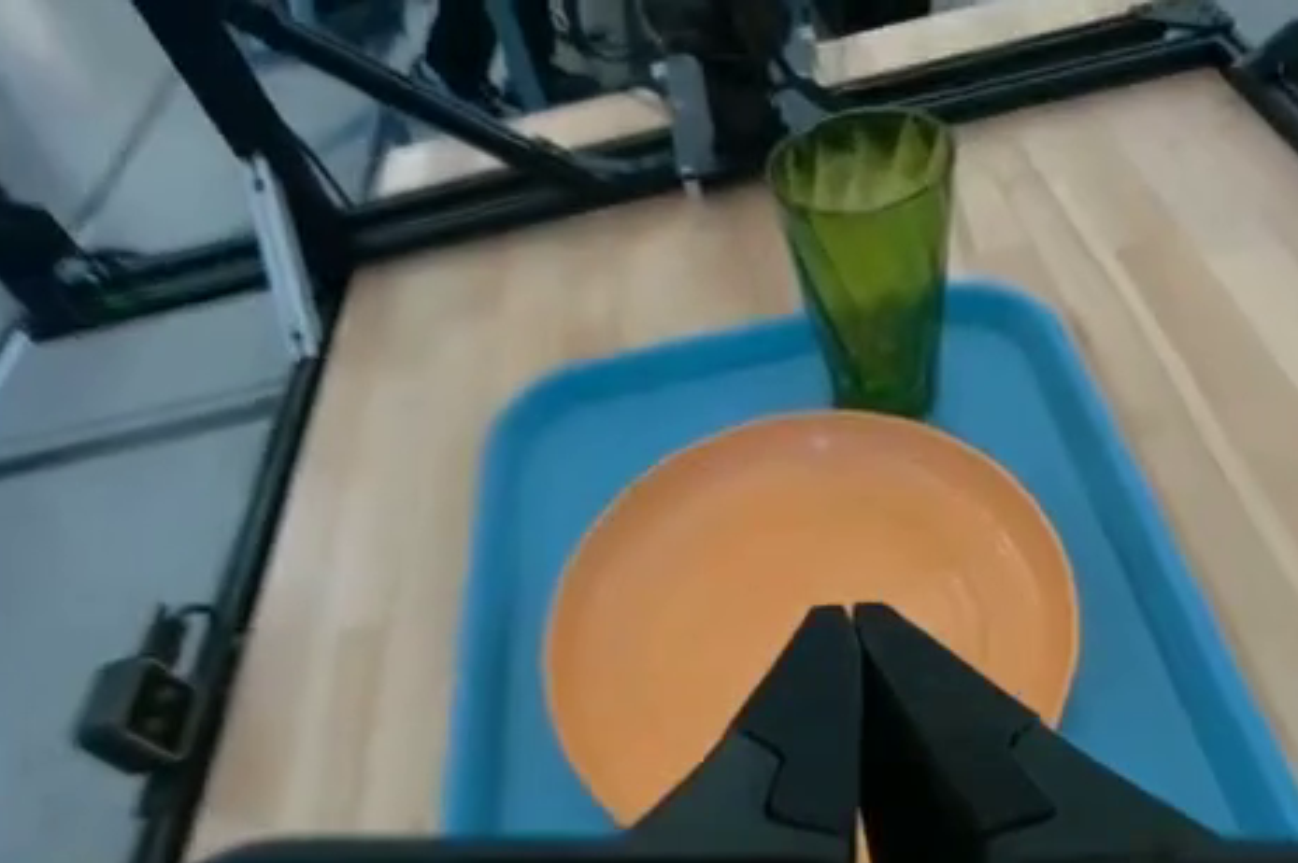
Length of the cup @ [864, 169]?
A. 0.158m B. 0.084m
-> A
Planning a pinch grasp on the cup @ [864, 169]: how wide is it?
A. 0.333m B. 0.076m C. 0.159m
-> B
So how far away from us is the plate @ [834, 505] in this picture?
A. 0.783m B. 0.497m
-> B
